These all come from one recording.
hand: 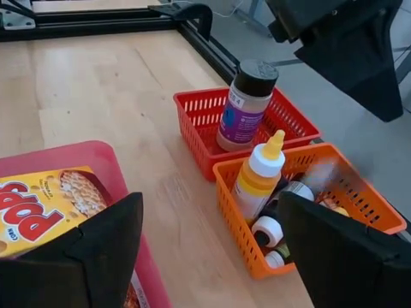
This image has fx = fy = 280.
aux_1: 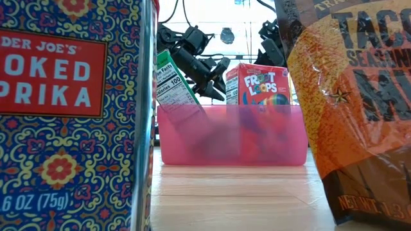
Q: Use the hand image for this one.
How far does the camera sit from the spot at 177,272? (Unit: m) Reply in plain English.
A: The spot at 177,272 has a depth from the camera of 0.249 meters.
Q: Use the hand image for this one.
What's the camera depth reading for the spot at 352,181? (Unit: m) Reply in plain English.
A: The z-distance from the camera to the spot at 352,181 is 0.306 meters.
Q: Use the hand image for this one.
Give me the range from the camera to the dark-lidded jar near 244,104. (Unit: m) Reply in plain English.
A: The dark-lidded jar near 244,104 sits 0.310 meters from the camera.
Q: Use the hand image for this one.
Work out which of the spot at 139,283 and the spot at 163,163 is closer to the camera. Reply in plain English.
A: Of the spot at 139,283 and the spot at 163,163, nearest the camera position is the spot at 139,283.
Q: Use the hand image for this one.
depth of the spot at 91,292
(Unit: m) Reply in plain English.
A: The spot at 91,292 is at a depth of 0.060 meters.
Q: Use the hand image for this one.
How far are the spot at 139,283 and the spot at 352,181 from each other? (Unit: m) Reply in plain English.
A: The estimated distance from the spot at 352,181 to the spot at 139,283 is 0.239 meters.
